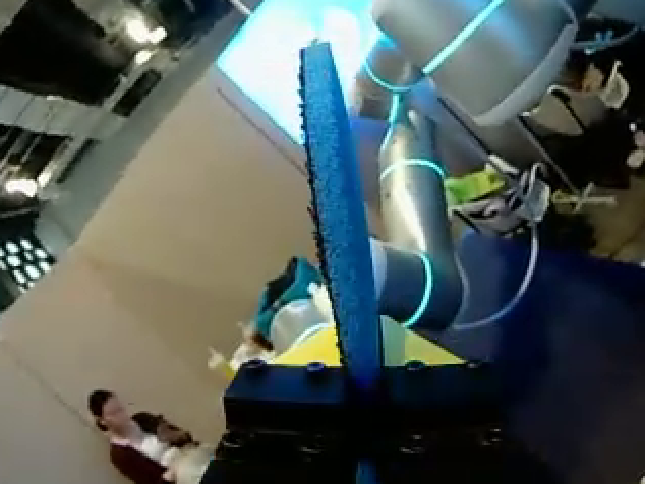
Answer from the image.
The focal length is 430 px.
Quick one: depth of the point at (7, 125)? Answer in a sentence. Measured from the camera, the point at (7, 125) is 438.4 centimeters away.
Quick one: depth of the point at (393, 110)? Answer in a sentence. Measured from the camera, the point at (393, 110) is 58.7 centimeters away.
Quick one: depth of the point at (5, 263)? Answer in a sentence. Measured from the camera, the point at (5, 263) is 526.8 centimeters away.
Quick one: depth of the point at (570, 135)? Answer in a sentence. Measured from the camera, the point at (570, 135) is 183.9 centimeters away.
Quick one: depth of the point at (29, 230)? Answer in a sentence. Measured from the camera, the point at (29, 230) is 587.7 centimeters away.
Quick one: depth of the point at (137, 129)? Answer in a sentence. Measured from the camera, the point at (137, 129) is 624.5 centimeters away.
